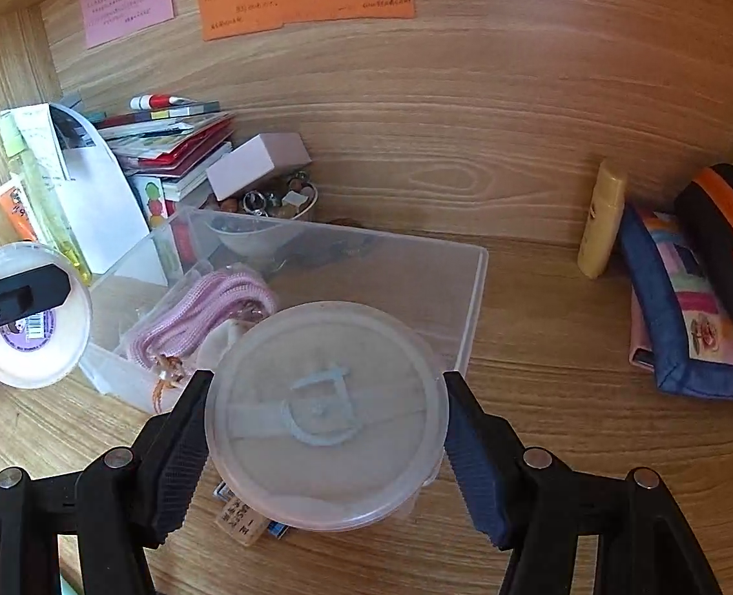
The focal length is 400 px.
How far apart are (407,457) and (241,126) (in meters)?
0.38

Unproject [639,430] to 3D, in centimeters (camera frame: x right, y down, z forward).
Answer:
(18.7, 9.1, 21.4)

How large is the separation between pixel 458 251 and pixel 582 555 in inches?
8.08

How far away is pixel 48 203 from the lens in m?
0.32

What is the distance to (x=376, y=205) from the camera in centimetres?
39.6

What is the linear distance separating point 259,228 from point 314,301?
0.245 feet

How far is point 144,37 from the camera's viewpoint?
31.6 cm

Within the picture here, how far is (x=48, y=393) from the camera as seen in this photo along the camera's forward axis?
0.26 m

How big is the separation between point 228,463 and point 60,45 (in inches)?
22.04

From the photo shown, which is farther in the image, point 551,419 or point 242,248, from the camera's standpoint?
point 242,248

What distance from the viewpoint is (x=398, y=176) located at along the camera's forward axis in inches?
14.59

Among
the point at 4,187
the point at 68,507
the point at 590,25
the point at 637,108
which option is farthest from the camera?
the point at 4,187

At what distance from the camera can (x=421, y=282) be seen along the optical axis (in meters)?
0.28

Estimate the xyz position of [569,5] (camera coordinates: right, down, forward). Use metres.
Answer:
(0.170, -0.227, 0.225)

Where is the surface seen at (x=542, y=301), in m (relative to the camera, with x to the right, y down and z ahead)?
(0.149, 0.005, 0.315)

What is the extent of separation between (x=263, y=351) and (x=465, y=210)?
311mm

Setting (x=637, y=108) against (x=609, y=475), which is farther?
(x=637, y=108)

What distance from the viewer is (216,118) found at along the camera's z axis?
329 mm

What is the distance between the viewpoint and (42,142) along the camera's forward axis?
23.6 centimetres

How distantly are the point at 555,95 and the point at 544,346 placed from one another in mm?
207

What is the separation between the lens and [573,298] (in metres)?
0.31

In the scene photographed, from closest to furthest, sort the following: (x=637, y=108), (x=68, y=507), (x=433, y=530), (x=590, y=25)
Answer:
1. (x=68, y=507)
2. (x=433, y=530)
3. (x=590, y=25)
4. (x=637, y=108)

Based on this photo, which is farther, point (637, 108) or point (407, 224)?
point (407, 224)
